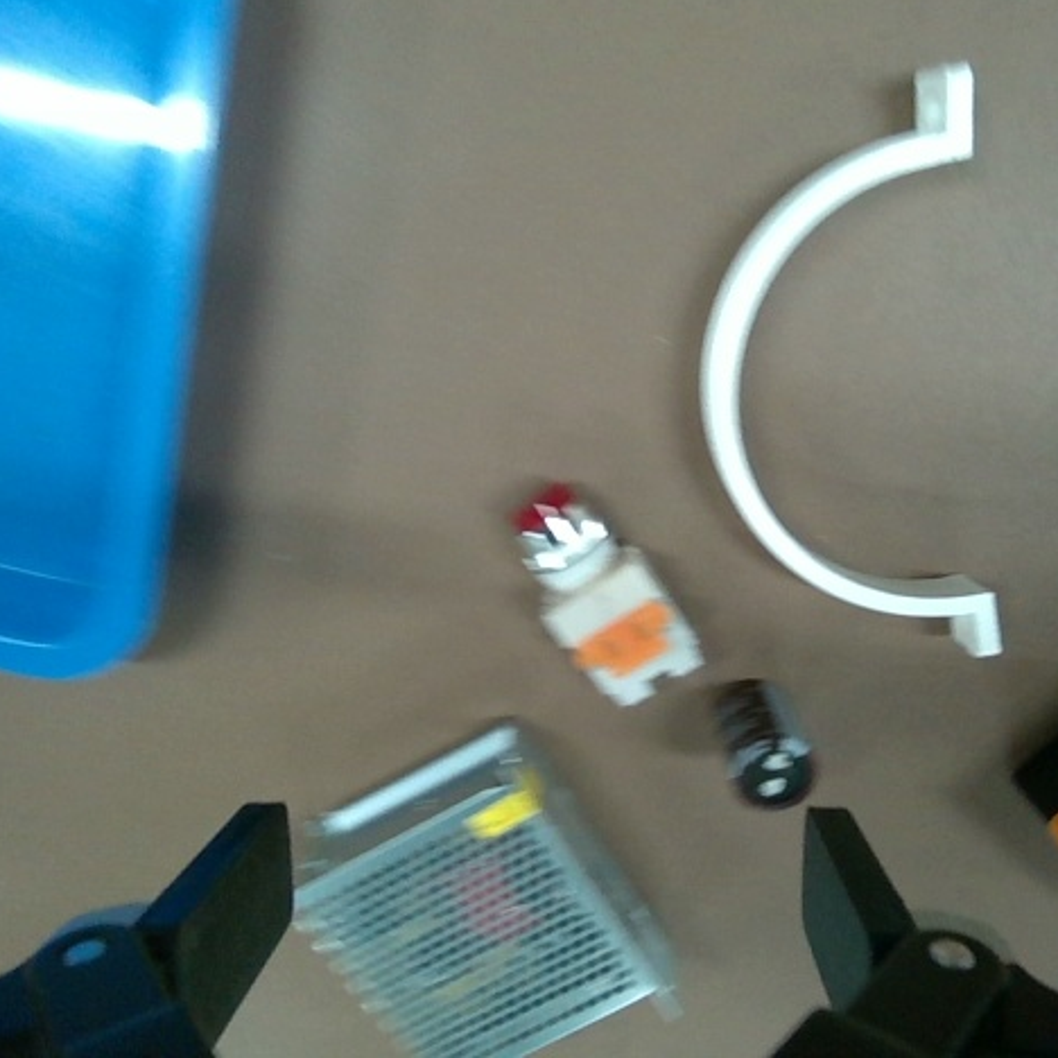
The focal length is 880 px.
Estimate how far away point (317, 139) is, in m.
0.282
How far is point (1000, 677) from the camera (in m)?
0.342
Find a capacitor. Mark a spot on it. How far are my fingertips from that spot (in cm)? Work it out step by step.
Where the fingertips would meet: pixel (546, 856), depth ≈ 16.4 cm
Capacitor: pixel (767, 751), depth ≈ 29.5 cm
Forward = object depth - fingertip depth = 29.5 - 16.4 = 13.1 cm
Right of the fingertips ≈ 6.6 cm
Down from the fingertips ≈ 1.4 cm
Total distance = √(forward² + right² + down²) = √(13.1² + 6.6² + 1.4²) = 14.7 cm
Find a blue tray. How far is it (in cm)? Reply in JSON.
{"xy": [48, 102], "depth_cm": 27.5}
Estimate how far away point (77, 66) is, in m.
0.273
